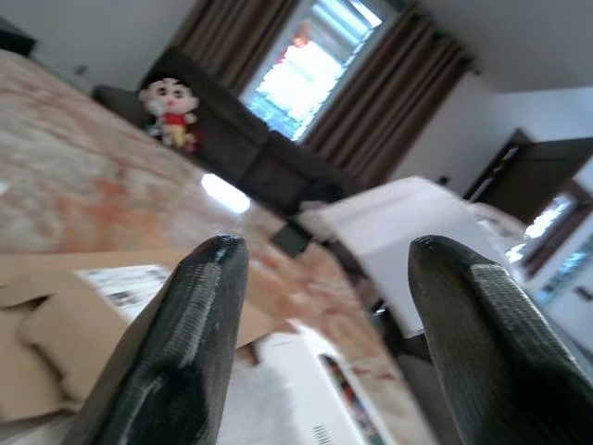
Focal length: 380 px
Q: Can you tell me which is farther away, the point at (x=3, y=347) or the point at (x=334, y=409)?
A: The point at (x=334, y=409).
Q: please estimate depth for the point at (x=317, y=366)
Answer in cm.
A: Around 37.5 centimetres.
Q: Estimate how far from the lens the point at (x=11, y=262) is. Answer in cm.
A: Around 27.9 centimetres.
